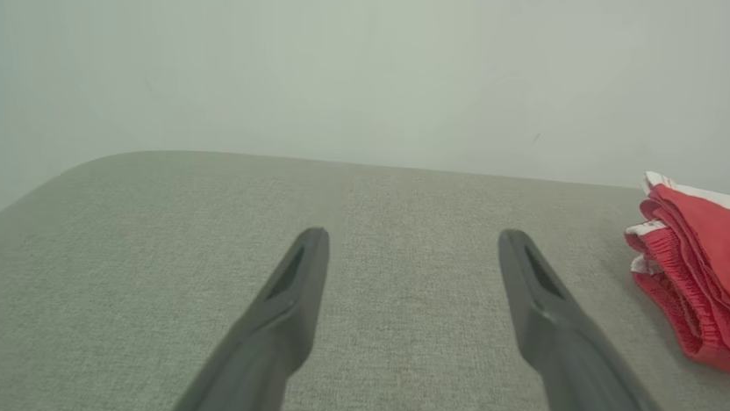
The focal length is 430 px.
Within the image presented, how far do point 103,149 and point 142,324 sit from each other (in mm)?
562

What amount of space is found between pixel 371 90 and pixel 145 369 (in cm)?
50.5

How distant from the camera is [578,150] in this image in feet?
2.167

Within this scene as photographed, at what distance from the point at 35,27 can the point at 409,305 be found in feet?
2.271

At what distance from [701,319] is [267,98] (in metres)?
0.598

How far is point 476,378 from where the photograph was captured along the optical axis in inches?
8.89

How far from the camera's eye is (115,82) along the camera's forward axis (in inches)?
26.02

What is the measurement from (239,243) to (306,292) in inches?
10.07

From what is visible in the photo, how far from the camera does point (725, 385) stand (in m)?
0.223

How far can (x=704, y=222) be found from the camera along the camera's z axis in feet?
0.860

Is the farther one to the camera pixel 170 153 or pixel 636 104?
pixel 636 104

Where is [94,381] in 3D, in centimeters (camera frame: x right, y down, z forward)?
(-14.3, 9.3, 22.5)

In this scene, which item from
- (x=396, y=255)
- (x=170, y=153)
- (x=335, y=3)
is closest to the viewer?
(x=396, y=255)

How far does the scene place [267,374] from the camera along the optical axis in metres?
0.071

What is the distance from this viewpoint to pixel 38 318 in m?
0.263

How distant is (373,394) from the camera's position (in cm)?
21.9

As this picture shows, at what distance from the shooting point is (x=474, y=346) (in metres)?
0.244

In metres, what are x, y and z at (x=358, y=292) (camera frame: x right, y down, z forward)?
(-0.004, 0.058, 0.283)

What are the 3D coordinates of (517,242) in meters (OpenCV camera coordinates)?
(0.036, 0.009, 0.097)

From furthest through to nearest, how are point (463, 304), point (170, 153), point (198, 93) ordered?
1. point (198, 93)
2. point (170, 153)
3. point (463, 304)

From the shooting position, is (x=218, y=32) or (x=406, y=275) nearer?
(x=406, y=275)

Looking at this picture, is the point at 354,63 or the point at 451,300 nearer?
the point at 451,300

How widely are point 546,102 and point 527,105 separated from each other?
2.8cm
